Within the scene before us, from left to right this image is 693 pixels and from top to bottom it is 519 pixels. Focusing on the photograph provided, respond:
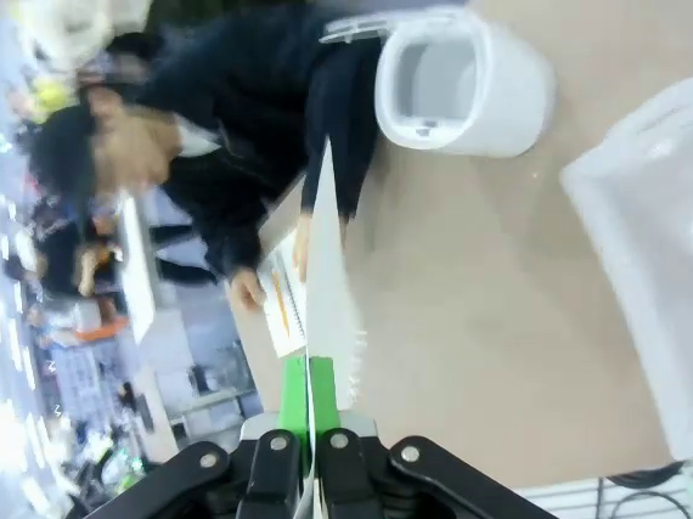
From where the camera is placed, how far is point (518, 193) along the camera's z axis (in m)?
0.478

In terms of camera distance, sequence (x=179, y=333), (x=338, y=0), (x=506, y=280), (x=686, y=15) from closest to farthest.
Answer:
(x=686, y=15), (x=506, y=280), (x=338, y=0), (x=179, y=333)

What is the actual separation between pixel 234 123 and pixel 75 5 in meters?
1.443

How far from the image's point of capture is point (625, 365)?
15.39 inches

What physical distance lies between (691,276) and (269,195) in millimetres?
819

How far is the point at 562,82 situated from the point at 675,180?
0.531ft

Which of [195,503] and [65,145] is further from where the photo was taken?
[65,145]

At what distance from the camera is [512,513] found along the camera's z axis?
0.076m

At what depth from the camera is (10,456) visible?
11.171ft

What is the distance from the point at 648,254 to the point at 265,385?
2.910 ft

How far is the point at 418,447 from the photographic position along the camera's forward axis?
0.327 ft

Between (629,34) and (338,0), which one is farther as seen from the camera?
(338,0)

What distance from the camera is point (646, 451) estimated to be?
1.208ft

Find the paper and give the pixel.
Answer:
[324, 272]

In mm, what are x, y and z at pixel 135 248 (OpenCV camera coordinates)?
(-1047, -64, 2034)

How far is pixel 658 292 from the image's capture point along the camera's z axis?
1.172 ft

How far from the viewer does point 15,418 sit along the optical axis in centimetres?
361.3

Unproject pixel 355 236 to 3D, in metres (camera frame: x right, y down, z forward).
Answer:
(0.015, -0.037, 0.711)
